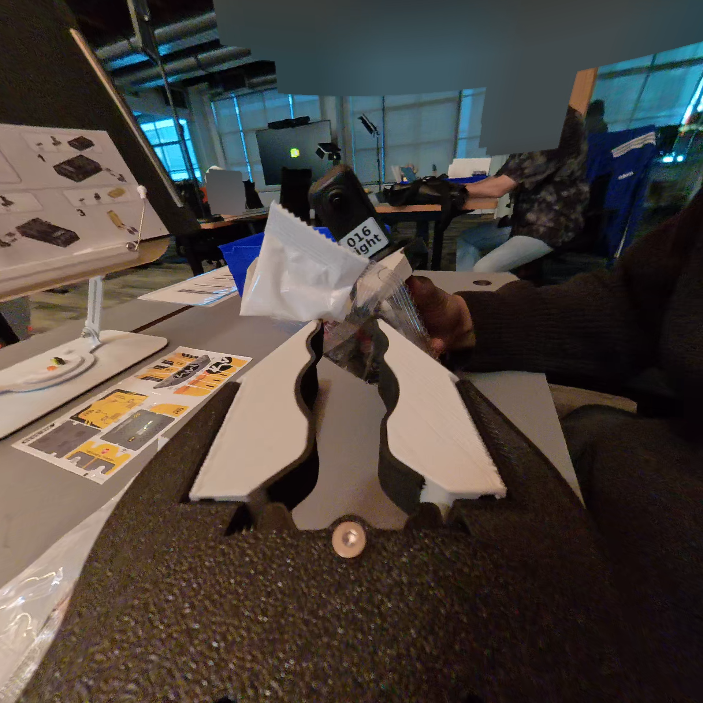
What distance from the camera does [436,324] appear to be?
281 mm

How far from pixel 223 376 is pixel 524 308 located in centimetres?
34.7

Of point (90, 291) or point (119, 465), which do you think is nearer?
point (119, 465)

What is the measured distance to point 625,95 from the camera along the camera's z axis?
161.99 inches

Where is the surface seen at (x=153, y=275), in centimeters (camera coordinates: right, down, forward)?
(-252.3, -96.2, 375.3)

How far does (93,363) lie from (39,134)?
25.8cm

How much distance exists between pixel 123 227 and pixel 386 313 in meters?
0.379

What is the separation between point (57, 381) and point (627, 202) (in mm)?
2546

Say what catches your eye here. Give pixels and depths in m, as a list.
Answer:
- instruction stand [76, 235]: 0.316 m
- sticker sheet [133, 410]: 0.306 m

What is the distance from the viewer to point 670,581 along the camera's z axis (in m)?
0.150

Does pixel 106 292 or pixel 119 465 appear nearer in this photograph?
pixel 119 465

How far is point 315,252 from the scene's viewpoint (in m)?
0.139

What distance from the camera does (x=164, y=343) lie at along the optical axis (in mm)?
432

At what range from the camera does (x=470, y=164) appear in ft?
7.571

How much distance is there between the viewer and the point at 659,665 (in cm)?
12.9

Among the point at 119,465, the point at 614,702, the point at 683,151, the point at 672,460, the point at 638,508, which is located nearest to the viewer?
the point at 614,702

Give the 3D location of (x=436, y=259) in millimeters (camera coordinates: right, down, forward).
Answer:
(682, -738, 2372)

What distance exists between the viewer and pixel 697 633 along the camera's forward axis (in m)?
0.134
